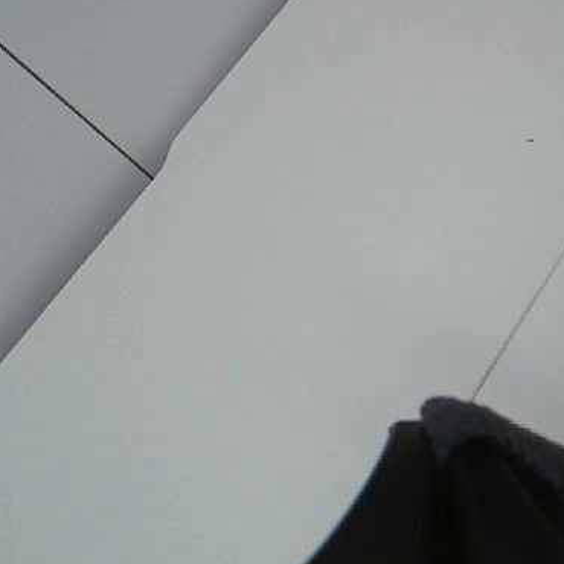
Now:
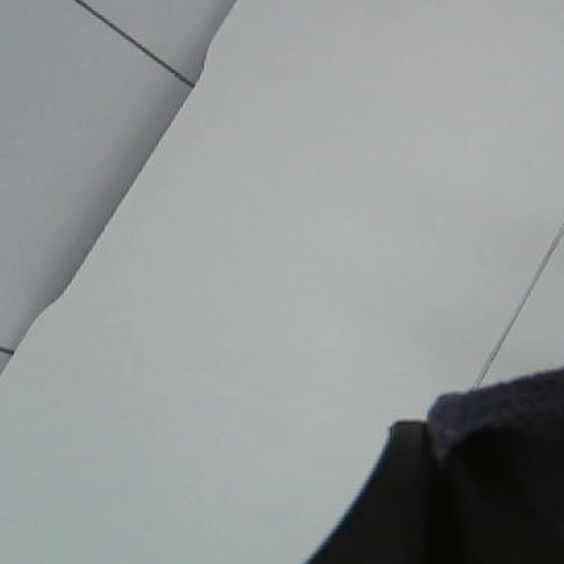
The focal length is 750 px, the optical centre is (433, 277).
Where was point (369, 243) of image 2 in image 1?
[317, 344]
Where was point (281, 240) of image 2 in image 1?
[228, 335]
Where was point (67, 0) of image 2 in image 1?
[39, 88]
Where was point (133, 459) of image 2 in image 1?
[48, 555]
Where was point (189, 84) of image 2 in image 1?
[149, 177]
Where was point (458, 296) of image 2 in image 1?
[400, 404]
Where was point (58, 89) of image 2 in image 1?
[18, 170]
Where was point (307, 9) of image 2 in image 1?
[274, 117]
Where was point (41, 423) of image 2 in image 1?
out of view
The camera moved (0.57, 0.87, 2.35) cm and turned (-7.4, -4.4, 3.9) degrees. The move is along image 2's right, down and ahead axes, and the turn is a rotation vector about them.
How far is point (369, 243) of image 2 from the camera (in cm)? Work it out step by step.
Match in image 1: (317, 344)
Lens distortion: small
With the camera's turn undone = (317, 344) rotated by (7.4, 4.4, -3.9) degrees = (377, 252)
Shift in y = 252 - 243 = 9 px, too small to triangulate
Depth by eye ≈ 67.3 cm
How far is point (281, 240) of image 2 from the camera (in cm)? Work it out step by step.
Match in image 1: (228, 335)
Lens distortion: small
With the camera's turn undone = (228, 335) rotated by (7.4, 4.4, -3.9) degrees = (290, 249)
Shift in x = 290 - 281 = 9 px, too small to triangulate
Depth by eye ≈ 73.9 cm
